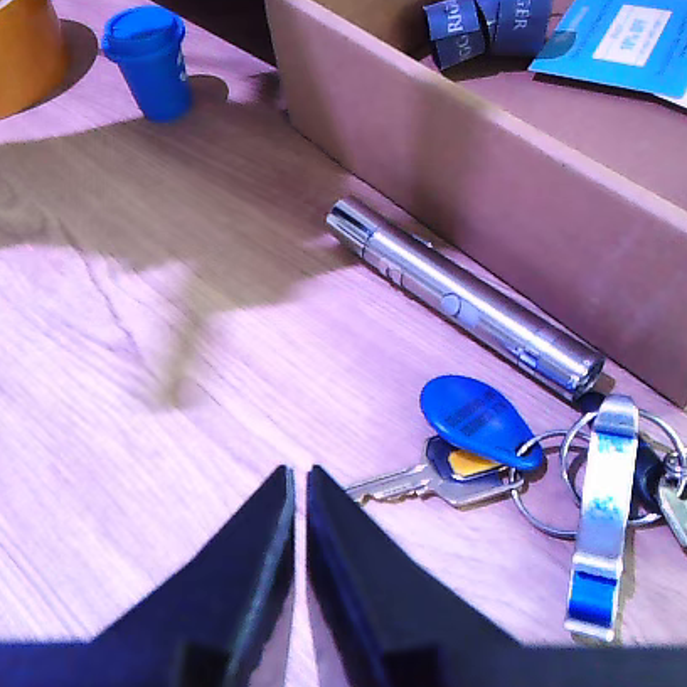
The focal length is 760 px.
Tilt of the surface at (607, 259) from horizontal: 89°
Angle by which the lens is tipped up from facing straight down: 37°
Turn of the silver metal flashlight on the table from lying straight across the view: 46°
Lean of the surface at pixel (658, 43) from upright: 88°
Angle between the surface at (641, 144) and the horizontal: 0°
